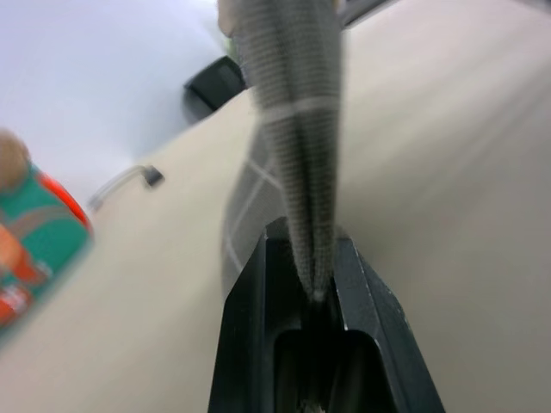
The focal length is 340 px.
<question>Range to the point at <313, 297> (cm)? Reply in plain English.</question>
<answer>It's 6.2 cm away.</answer>
<question>Range to the point at <529, 104> (cm)? Reply in plain English.</question>
<answer>It's 20.5 cm away.</answer>
<question>Range to the point at <24, 318> (cm)? Reply in plain English.</question>
<answer>It's 39.5 cm away.</answer>
